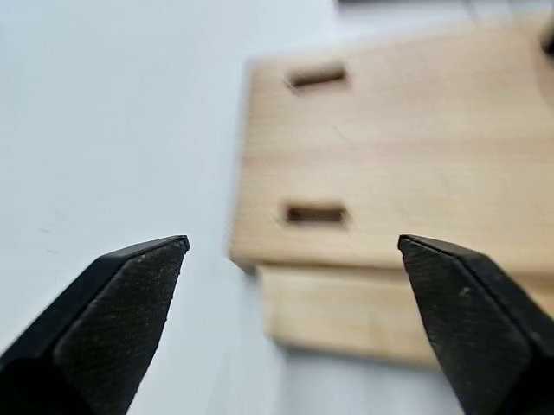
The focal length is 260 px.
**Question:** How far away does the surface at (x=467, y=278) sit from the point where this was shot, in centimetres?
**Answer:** The surface at (x=467, y=278) sits 6.4cm from the camera.

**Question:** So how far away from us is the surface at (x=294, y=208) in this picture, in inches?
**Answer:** The distance from the camera to the surface at (x=294, y=208) is 6.2in.

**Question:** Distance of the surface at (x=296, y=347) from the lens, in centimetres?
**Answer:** In camera coordinates, the surface at (x=296, y=347) has a depth of 14.7cm.

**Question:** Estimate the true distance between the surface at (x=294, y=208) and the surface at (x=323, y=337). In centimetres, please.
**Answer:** A straight line from the surface at (x=294, y=208) to the surface at (x=323, y=337) would be 7.3cm long.

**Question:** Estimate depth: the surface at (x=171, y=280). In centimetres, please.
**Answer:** The surface at (x=171, y=280) has a depth from the camera of 8.9cm.

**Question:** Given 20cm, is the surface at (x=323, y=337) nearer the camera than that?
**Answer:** yes

